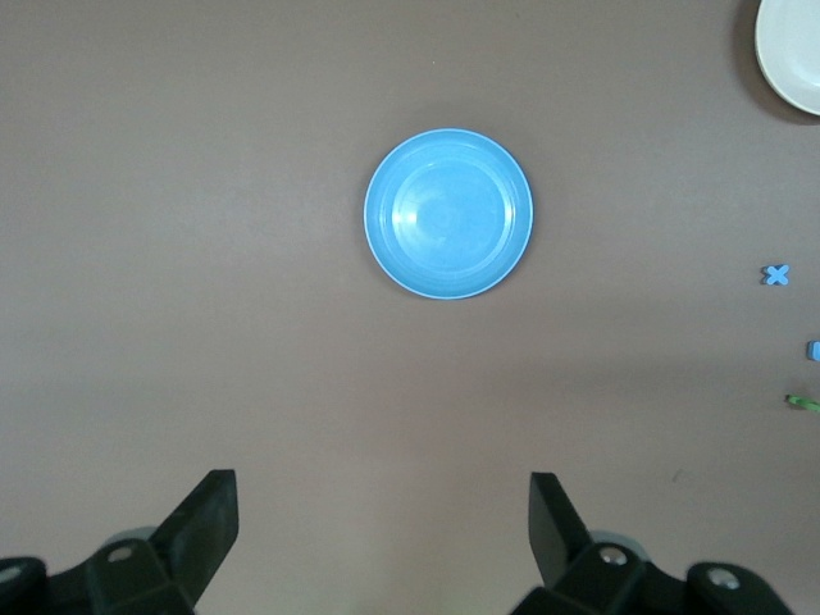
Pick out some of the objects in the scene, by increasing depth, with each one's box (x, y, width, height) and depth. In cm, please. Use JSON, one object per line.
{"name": "blue x-shaped piece", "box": [764, 264, 25, 22], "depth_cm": 59.7}
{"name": "blue plate", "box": [364, 128, 169, 172], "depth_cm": 60.6}

